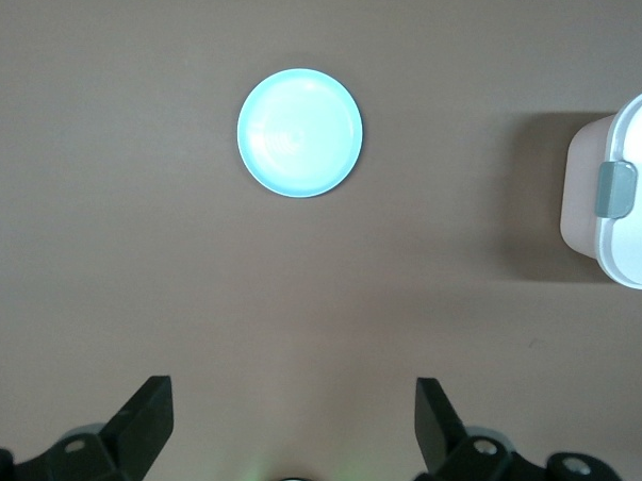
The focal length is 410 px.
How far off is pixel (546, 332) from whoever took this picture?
662 millimetres or so.
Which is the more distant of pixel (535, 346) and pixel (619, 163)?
Pixel (535, 346) is the more distant one.
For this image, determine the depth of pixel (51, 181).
Approximately 648 millimetres.
